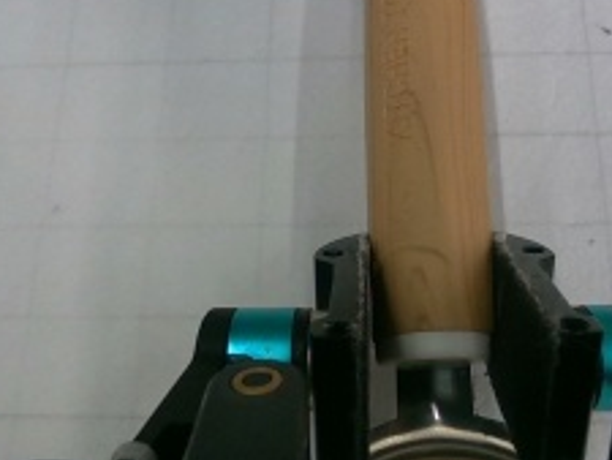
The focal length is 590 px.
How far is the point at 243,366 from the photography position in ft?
0.225

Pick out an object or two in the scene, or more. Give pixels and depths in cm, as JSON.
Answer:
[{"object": "handle", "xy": [431, 112], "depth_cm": 9.3}]

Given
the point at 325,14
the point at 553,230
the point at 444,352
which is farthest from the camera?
the point at 325,14

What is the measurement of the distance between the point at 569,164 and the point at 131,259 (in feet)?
0.307

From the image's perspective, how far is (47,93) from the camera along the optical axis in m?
0.144

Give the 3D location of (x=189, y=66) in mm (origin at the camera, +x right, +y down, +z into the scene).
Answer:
(-26, -37, 140)

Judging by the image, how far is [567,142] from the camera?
0.395 ft

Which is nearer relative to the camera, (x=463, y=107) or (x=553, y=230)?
(x=463, y=107)

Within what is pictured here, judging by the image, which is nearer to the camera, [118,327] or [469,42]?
[469,42]

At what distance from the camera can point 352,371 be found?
6.7 centimetres

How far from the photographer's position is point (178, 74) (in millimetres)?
140

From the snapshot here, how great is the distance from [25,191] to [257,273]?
56mm

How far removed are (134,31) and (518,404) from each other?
0.120 metres

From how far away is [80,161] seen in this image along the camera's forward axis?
13.7 centimetres

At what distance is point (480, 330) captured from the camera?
0.084 meters

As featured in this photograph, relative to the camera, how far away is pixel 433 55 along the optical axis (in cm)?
9.6

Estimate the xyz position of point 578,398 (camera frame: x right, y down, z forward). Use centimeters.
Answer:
(3.2, 2.0, 6.5)

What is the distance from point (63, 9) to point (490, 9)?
10.1 centimetres
